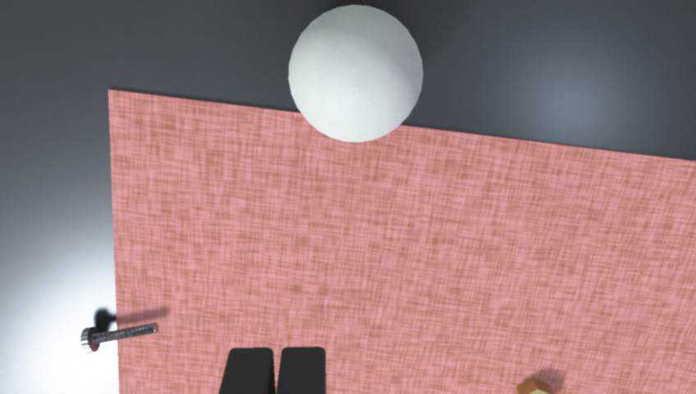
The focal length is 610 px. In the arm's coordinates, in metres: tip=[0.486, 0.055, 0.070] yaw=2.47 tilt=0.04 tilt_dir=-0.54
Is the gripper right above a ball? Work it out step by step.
Ball: at (355, 73)
Where the gripper would land: (329, 97)
Error right in the picture ≈ 0.010 m
Error up in the picture ≈ 0.010 m
Picture right, in the arm's axes = (cos(yaw), sin(yaw)) = (cos(2.47), sin(2.47)) = (-0.783, 0.622)
Picture up, in the arm's axes = (-sin(yaw), cos(yaw)) = (-0.622, -0.783)
Move = error right · picture right + error up · picture up = 0.010 · (-0.783, 0.622) + 0.010 · (-0.622, -0.783) = (-0.014, -0.002) m
Target = tip + move = (0.486, 0.055) + (-0.014, -0.002) = (0.472, 0.053) m
Distance to move = √((-0.014)² + (-0.002)²) = 0.014 m
Lined up (within 0.02 m)? 0.014 < 0.02, so yes
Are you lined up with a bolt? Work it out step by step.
Bolt: at (97, 338)
Where the gripper would land: (329, 97)
Error right in the picture ≈ -0.134 m
Error up in the picture ≈ -0.147 m
Picture right, in the arm's axes = (cos(yaw), sin(yaw)) = (cos(2.47), sin(2.47)) = (-0.783, 0.622)
Picture up, in the arm's axes = (-sin(yaw), cos(yaw)) = (-0.622, -0.783)
Move = error right · picture right + error up · picture up = -0.134 · (-0.783, 0.622) + (-0.147) · (-0.622, -0.783) = (0.196, 0.032) m
Target = tip + move = (0.486, 0.055) + (0.196, 0.032) = (0.682, 0.087) m
Distance to move = √(0.196² + 0.032²) = 0.199 m
Lined up (within 0.02 m)? 0.199 ≥ 0.02, so no
